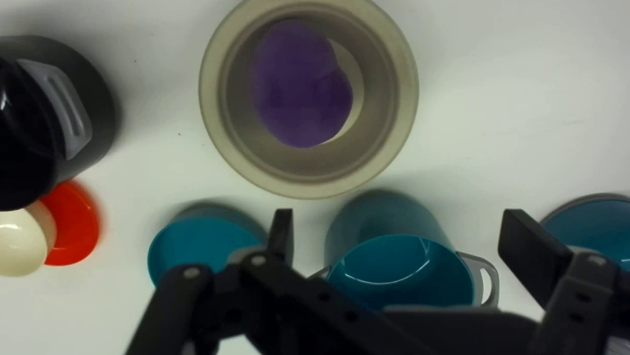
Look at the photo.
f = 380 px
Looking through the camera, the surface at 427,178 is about 33.1cm away.
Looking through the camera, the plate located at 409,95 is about 26.2cm away.
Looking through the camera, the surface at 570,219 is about 32.5cm away.
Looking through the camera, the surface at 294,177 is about 27.1cm away.
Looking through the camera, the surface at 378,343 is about 7.5cm away.
